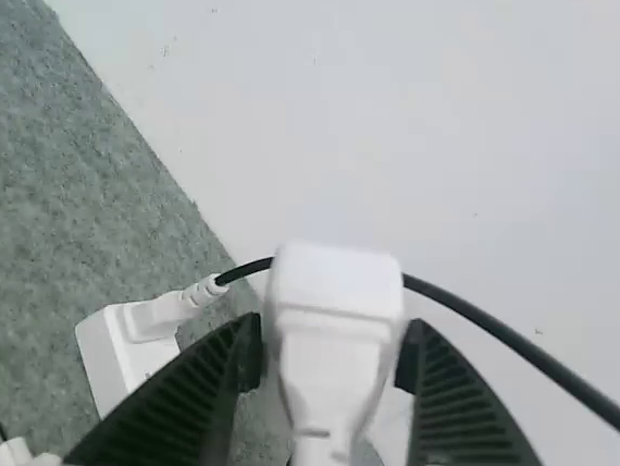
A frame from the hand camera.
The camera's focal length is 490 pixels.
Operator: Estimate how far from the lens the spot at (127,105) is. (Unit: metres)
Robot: approx. 0.273 m
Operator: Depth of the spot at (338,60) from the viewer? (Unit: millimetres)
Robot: approx. 243 mm
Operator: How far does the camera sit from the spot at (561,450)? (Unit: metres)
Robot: approx. 0.278 m
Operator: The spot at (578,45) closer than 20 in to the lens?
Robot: yes
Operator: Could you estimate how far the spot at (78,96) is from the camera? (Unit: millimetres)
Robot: approx. 252 mm
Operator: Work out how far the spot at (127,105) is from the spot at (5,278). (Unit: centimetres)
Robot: approx. 13.3 cm
